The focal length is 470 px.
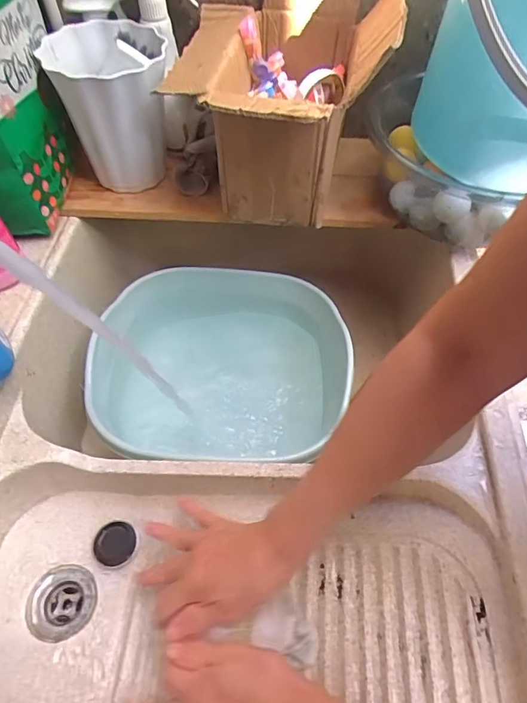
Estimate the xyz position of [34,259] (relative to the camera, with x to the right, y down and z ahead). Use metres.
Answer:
(-0.281, -0.114, 0.578)

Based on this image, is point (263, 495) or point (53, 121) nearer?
point (263, 495)

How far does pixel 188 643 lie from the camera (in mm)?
371

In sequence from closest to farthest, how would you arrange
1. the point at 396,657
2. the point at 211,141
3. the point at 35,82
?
1. the point at 396,657
2. the point at 35,82
3. the point at 211,141

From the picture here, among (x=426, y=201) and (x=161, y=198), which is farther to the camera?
(x=161, y=198)

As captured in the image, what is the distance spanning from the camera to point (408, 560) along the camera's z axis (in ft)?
1.368

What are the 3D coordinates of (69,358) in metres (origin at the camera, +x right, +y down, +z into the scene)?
(-0.253, 0.010, 0.613)

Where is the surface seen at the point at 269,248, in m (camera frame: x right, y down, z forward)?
(0.010, -0.184, 0.845)

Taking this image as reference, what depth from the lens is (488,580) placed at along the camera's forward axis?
398 mm

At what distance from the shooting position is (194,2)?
0.603m

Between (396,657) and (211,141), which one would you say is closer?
(396,657)

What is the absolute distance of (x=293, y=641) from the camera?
1.279ft

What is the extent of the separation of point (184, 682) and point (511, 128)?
0.552 m

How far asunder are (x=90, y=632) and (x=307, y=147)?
524 millimetres

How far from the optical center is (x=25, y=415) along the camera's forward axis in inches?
20.24

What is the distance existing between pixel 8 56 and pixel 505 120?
497 mm

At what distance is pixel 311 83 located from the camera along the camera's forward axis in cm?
52.2

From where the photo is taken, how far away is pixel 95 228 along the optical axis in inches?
26.46

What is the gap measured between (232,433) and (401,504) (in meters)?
0.245

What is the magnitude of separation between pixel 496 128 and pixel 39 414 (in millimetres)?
570

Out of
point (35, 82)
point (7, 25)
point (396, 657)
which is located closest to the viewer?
point (396, 657)

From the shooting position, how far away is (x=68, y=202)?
633mm

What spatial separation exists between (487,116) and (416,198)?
0.411 feet
